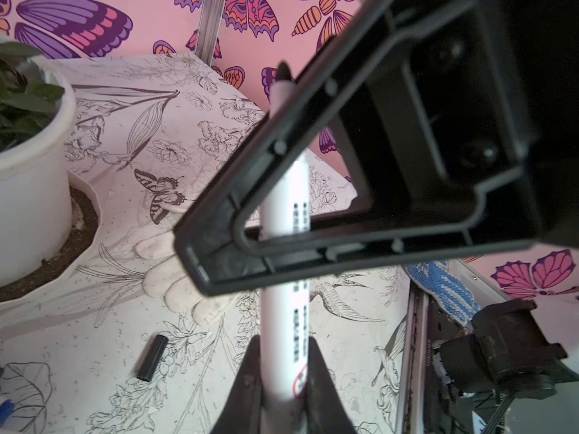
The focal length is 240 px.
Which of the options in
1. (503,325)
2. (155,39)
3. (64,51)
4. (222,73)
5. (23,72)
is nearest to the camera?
(23,72)

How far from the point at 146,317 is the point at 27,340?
0.086 metres

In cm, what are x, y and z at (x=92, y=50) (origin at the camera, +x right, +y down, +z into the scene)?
(-36.0, -28.6, 42.8)

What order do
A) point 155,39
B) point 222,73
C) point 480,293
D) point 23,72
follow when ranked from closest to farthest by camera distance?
point 23,72 < point 155,39 < point 480,293 < point 222,73

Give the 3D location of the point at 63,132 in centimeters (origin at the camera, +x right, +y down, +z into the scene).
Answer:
(-15.3, -5.4, 15.9)

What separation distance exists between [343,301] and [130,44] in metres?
0.613

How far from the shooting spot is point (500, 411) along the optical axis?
35.5 cm

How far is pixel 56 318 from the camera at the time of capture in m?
0.211

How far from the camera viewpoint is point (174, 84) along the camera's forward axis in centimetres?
49.6

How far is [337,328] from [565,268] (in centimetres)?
54.4

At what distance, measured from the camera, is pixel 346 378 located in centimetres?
30.8

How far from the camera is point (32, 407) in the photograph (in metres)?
0.178

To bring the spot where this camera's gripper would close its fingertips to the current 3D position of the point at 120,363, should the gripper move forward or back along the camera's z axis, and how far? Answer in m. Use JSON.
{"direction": "forward", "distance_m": 0.121}

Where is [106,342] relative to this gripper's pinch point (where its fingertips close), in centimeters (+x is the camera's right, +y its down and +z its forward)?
(-16.3, 5.8, 12.4)

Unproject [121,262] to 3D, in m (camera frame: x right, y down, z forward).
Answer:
(-0.184, 0.046, 0.261)

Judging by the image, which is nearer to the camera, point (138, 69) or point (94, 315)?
point (94, 315)

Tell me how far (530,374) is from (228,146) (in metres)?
0.509

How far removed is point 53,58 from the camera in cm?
38.6

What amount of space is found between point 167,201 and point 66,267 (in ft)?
0.426

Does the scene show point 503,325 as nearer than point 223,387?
No

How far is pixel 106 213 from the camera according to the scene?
0.283 m

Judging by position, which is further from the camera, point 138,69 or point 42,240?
point 138,69

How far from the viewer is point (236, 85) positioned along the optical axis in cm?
66.1

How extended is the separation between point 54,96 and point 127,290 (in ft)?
0.568

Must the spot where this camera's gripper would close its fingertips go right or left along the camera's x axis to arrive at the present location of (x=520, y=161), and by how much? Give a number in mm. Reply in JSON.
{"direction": "right", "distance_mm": 50}

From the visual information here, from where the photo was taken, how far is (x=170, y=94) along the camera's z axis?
470mm

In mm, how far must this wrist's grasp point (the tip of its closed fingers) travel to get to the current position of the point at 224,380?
194
